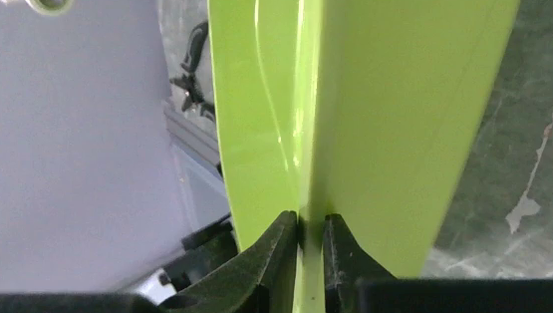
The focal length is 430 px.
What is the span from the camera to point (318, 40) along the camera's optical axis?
0.11 metres

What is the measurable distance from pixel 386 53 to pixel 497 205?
0.21 m

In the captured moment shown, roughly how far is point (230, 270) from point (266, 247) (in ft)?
0.05

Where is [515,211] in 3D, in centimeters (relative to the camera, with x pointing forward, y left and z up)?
(27.8, -16.4, -3.8)

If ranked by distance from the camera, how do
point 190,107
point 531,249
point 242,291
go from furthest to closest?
point 190,107
point 531,249
point 242,291

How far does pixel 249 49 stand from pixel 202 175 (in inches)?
15.95

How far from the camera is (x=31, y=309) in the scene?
0.04 metres

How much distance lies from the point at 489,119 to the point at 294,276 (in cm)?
20.2

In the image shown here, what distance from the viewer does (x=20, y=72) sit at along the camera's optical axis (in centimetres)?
54.6

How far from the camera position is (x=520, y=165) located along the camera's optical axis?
26.2 cm

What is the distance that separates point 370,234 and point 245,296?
96mm

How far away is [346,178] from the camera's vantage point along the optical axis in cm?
14.2

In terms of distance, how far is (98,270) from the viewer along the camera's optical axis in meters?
0.74

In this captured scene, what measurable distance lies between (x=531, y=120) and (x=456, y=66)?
147 mm

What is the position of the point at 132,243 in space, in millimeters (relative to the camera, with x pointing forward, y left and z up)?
(766, 243, -149)

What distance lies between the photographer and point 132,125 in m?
0.67

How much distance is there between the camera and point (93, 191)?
676mm

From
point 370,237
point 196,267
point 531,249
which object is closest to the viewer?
point 370,237

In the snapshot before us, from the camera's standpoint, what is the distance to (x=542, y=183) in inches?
10.03

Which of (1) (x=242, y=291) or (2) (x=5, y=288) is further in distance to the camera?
(2) (x=5, y=288)

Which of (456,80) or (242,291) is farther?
(456,80)

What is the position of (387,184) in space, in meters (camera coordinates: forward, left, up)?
(0.152, -0.040, -0.010)

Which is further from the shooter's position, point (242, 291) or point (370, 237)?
point (370, 237)
